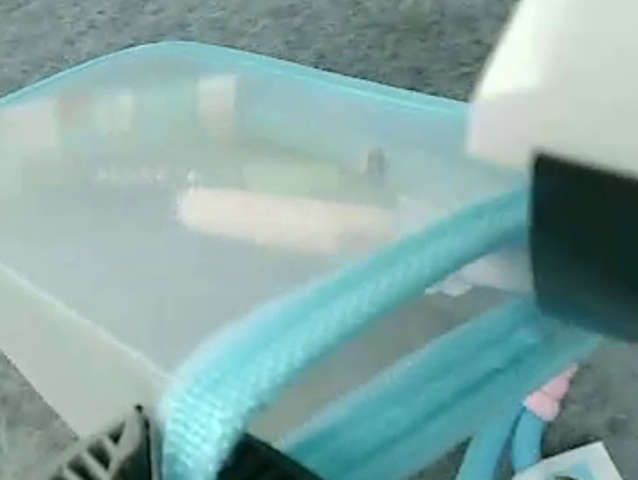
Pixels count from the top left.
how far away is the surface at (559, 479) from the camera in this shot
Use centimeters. 17.8 centimeters.
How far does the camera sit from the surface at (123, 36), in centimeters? 30.2 centimeters.
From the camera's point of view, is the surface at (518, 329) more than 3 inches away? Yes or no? Yes.
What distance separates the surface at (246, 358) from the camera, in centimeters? 11.3 centimeters.
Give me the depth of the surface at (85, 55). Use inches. 11.8 inches.
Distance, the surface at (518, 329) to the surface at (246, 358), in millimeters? 54 millimeters.
